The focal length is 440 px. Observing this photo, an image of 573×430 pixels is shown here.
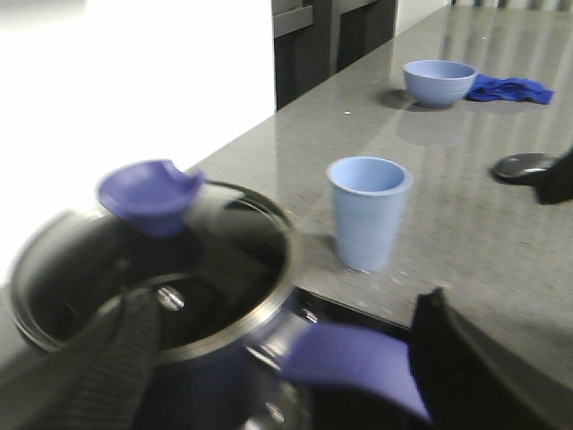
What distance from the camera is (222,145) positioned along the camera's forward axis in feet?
2.573

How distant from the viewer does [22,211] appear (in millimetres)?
473

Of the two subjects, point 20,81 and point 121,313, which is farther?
point 20,81

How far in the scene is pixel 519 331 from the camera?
41.8 centimetres

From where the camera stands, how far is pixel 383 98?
1.009 meters

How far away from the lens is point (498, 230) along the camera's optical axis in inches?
22.00

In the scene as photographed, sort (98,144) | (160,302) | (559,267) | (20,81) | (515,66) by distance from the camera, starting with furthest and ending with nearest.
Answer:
(515,66), (98,144), (559,267), (20,81), (160,302)

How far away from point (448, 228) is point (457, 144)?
0.899 ft

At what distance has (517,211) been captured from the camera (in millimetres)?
595

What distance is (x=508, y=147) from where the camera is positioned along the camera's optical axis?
2.523 ft

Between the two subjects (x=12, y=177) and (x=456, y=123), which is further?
(x=456, y=123)

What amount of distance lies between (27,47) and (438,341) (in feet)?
1.580

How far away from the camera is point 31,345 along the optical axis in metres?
0.220

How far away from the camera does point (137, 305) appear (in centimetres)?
9.7

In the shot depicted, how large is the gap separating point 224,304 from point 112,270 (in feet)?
0.228

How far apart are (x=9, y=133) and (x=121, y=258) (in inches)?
10.56

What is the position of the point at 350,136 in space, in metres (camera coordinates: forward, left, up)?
(0.813, -0.117, 0.111)

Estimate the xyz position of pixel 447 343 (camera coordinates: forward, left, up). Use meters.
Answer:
(0.089, -0.032, -0.029)

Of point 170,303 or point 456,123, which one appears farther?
point 456,123

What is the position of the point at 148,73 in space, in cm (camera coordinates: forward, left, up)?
(58.5, 18.3, 16.2)

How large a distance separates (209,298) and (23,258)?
0.118 metres

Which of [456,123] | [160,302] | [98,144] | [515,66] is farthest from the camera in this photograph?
[515,66]

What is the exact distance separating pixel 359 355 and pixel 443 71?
2.948ft
